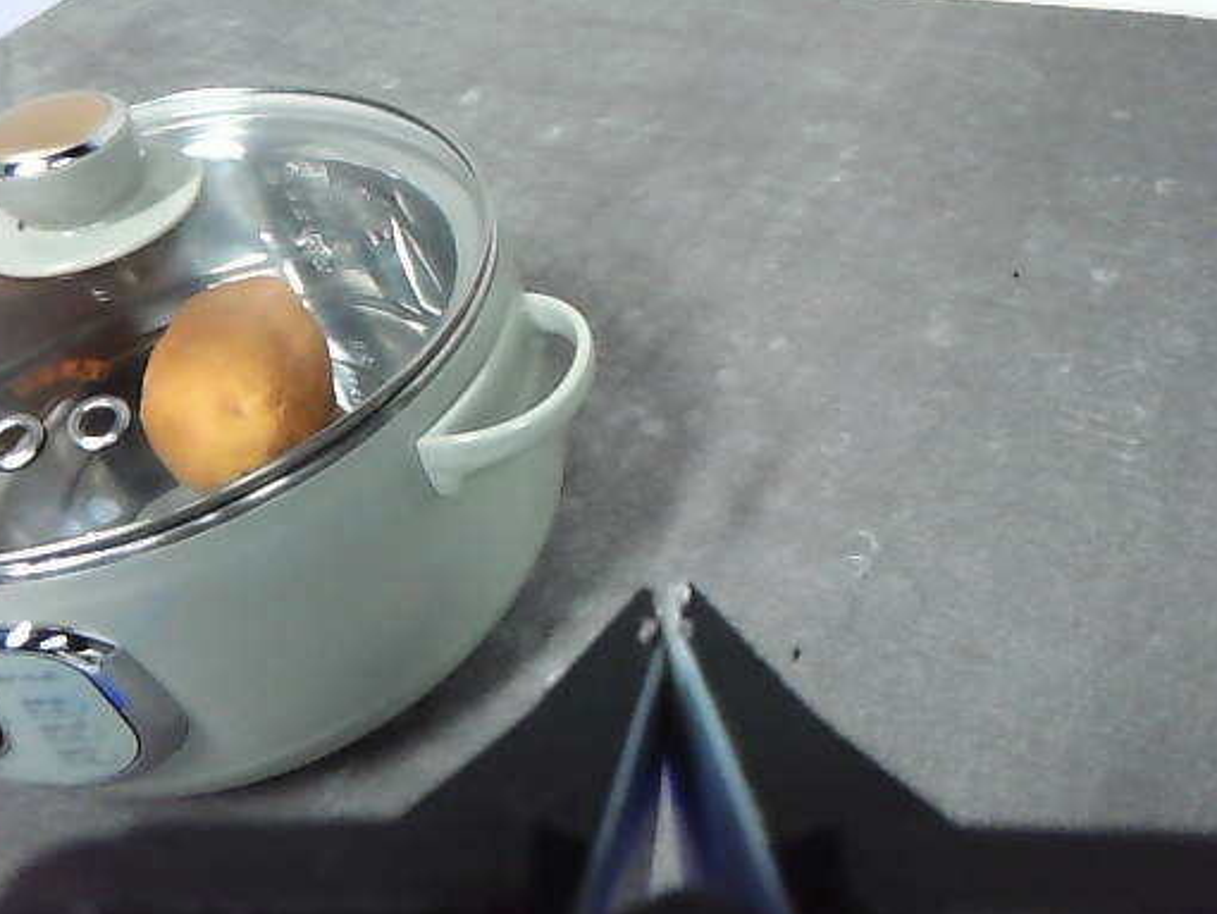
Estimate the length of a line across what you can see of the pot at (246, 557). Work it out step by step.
Actual size ≈ 26.3 cm
Edges: (241, 89), (241, 783)
Size in pixels = 783 − 89 = 694 px
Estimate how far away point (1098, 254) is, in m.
0.522
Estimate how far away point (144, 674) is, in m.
0.299
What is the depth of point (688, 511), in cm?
43.7
